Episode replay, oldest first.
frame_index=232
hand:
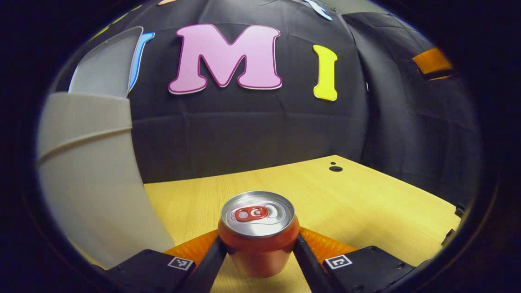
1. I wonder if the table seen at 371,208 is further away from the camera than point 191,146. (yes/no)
no
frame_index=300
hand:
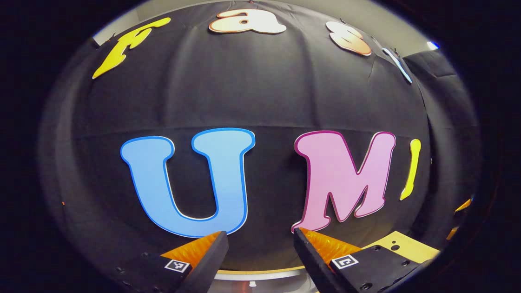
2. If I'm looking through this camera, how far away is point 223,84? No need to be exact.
11 inches
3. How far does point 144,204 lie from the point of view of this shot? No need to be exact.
10 inches
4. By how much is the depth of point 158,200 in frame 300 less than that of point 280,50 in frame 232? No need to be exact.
6 inches
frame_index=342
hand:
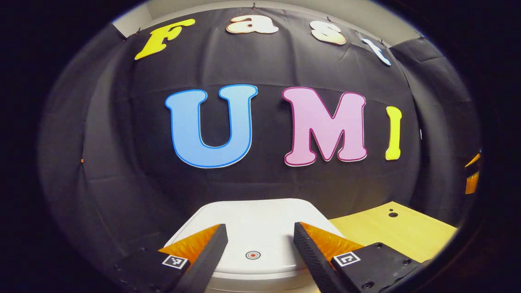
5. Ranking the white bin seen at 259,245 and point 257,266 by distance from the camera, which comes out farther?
the white bin seen at 259,245
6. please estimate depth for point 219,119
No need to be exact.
18 inches
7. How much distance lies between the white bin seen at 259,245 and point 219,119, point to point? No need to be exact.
17 inches
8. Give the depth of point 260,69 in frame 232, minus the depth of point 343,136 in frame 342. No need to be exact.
-3 inches
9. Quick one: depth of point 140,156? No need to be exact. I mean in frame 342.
18 inches
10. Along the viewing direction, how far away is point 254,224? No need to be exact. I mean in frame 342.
7 inches
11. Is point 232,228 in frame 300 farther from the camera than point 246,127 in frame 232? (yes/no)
no
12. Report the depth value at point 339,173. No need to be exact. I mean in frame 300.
13 inches
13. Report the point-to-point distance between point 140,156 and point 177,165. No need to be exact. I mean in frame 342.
7 inches
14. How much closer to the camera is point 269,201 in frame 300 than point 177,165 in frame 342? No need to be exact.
6 inches
